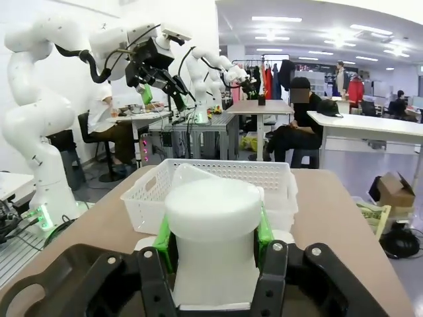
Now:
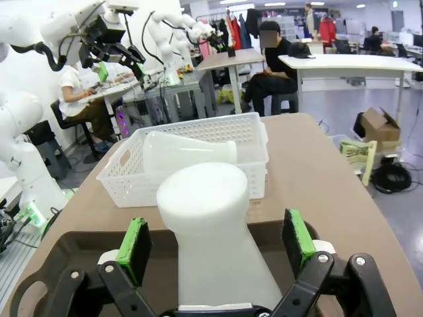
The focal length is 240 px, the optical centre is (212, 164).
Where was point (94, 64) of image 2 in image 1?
[139, 84]
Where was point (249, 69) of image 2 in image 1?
[275, 120]
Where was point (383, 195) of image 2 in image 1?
[390, 260]
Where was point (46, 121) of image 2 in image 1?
[70, 131]
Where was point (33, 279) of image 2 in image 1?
[32, 280]
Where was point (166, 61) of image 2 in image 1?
[198, 99]
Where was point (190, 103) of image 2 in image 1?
[214, 144]
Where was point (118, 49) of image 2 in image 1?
[164, 75]
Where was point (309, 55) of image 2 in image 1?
[337, 113]
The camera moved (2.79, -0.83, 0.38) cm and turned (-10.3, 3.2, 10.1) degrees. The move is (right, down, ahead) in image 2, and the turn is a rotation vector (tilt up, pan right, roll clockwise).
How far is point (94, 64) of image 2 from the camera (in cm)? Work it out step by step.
Match in image 1: (139, 84)
Lens distortion: too large to triangulate
Depth by eye ≈ 40.1 cm
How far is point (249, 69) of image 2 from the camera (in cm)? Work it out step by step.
Match in image 1: (275, 120)
Lens distortion: too large to triangulate
Depth by eye ≈ 392.9 cm
